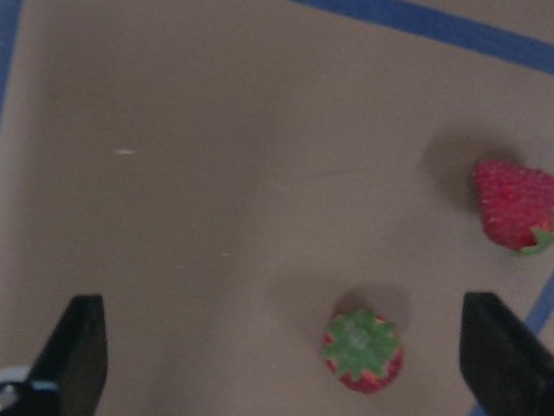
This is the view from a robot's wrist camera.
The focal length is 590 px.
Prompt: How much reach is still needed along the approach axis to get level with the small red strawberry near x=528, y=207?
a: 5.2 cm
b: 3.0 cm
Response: a

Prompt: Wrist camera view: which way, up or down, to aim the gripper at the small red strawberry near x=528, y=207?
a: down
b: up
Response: b

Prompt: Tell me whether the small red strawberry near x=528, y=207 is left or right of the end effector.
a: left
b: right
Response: b

